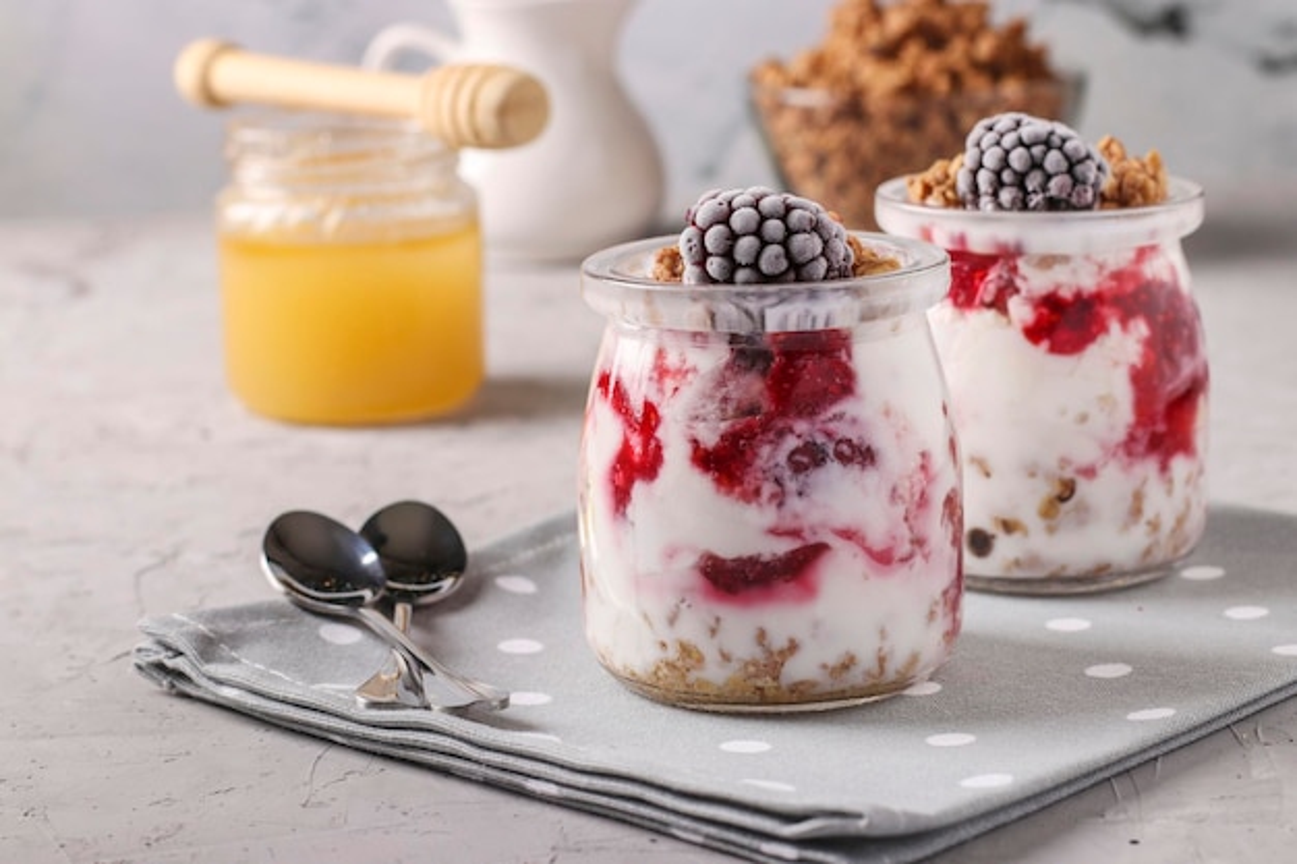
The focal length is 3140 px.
The honey jar at (347, 270) is roughly 2.6 inches across.
The glass jar of parfait at (769, 463) is roughly 2.6 inches across.
When the wooden honey dipper is compared to the frozen blackberry at (761, 239), the one with the greater longest dimension is the wooden honey dipper.
The frozen blackberry at (761, 239) sits 21.4 inches from the camera.
Relative to the camera, the honey jar at (347, 270) sits at a depth of 30.9 inches.
The depth of the wooden honey dipper is 32.0 inches.
